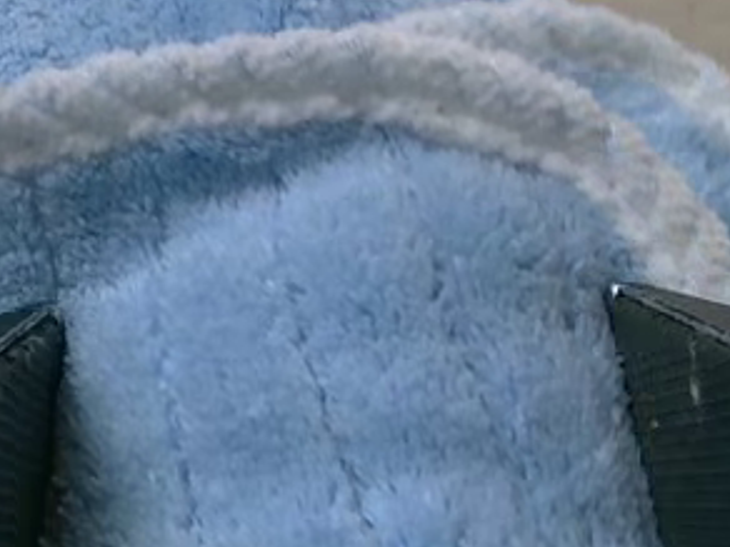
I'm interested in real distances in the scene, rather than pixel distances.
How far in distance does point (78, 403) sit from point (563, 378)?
0.046 metres

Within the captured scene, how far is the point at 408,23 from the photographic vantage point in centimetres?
11.3

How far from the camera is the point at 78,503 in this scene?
0.088 m

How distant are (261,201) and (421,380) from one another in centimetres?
2.4

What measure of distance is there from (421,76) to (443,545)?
0.162 feet

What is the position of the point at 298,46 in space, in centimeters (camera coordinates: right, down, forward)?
(-0.7, -2.5, 10.8)

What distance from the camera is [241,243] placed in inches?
3.80

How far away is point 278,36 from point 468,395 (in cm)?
4.5

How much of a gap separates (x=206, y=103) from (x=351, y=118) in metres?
0.016

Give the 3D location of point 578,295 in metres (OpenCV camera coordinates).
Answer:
(0.020, 0.002, 0.098)

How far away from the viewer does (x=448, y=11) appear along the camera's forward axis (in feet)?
0.379

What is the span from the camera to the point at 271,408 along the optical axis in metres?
0.091

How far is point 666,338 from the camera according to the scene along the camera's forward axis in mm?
88

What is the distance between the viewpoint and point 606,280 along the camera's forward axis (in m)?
0.099

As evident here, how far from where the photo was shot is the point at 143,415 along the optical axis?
3.59 inches

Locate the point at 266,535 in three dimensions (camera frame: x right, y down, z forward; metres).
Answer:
(-0.009, 0.023, 0.085)

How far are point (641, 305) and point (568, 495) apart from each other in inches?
0.72

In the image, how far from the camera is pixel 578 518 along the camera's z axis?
8.8 cm
